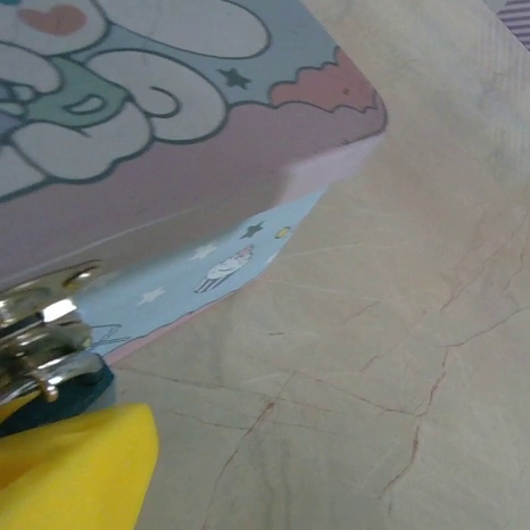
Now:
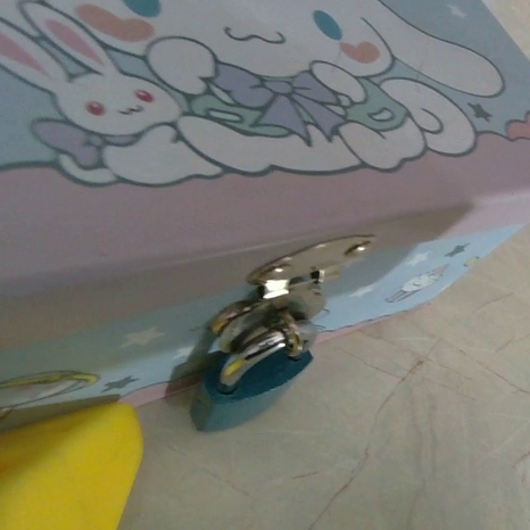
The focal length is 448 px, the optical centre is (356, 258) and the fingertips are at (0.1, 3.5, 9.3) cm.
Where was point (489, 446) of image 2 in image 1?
[352, 482]
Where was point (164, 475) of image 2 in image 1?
out of view
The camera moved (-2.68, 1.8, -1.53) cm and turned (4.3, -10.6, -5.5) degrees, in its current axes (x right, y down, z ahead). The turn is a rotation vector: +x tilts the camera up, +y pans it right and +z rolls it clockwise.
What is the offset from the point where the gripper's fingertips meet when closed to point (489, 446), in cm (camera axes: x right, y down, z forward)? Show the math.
Same point in image 1: (352, 482)
Lens distortion: small
Without the rotation = (352, 482) rotated by (-4.3, 10.6, 5.5) degrees = (413, 531)
Parallax in y = 531 − 446 = 85 px
Pixels from centre = 531 − 258 = 273 px
Depth = (focal length × move down − pixels from centre × move ahead) / parallax = (448 × 1.8 − 273 × (-1.53)) / 85 = (806.4 − (-417.69)) / 85 = 1224.09 / 85 = 14.4 cm
Right of the camera = (x − centre x) × depth / focal length = (489 − 356) × 14.4 / 448 = 4.3 cm
Down from the camera = (y − centre y) × depth / focal length = (446 − 258) × 14.4 / 448 = 6.0 cm
From the fingertips = (right, down, depth) − fingertips = (4.3, 6.0, 14.4) − (0.1, 3.5, 9.3) = (4.2, 2.5, 5.1) cm
Between the fingers? no
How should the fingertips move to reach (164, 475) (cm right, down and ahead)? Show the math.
Same point in image 1: out of view, so can't triangulate
Estimated depth ≈ 10.1 cm
Right of the camera = (x − centre x) × depth / focal length = (164 − 356) × 10.1 / 448 = -4.3 cm
Down from the camera = (y − centre y) × depth / focal length = (475 − 258) × 10.1 / 448 = 4.9 cm
From the fingertips = (right, down, depth) − fingertips = (-4.3, 4.9, 10.1) − (0.1, 3.5, 9.3) = (-4.4, 1.4, 0.8) cm
Between the fingers? maybe
